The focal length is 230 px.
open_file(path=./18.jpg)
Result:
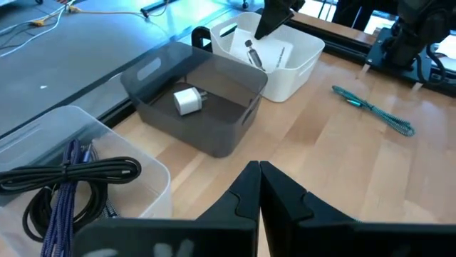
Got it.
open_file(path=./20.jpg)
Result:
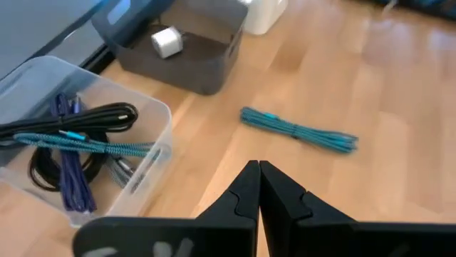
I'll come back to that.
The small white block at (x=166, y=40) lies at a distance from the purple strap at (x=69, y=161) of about 8.8 inches.
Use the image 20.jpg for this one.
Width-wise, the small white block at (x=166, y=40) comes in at 1.9 inches.
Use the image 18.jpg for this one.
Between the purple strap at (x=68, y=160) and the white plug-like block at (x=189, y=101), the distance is 7.5 inches.
